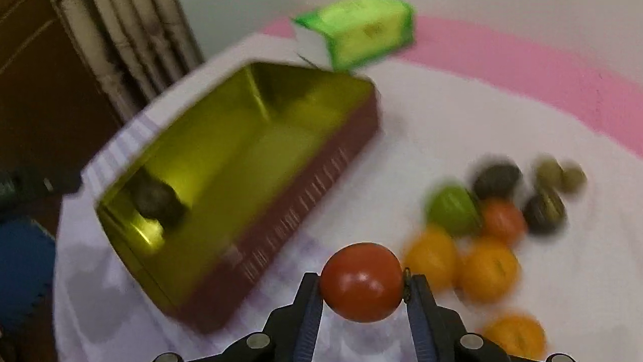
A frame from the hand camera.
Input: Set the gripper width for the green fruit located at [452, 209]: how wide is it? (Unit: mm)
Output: ~34 mm
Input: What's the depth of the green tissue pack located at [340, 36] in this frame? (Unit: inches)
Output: ~12.4 in
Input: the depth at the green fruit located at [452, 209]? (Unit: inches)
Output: ~7.4 in
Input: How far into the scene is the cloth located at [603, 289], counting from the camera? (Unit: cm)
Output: ~16.6 cm
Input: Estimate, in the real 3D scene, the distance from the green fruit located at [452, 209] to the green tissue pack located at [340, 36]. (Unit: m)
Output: ~0.244 m
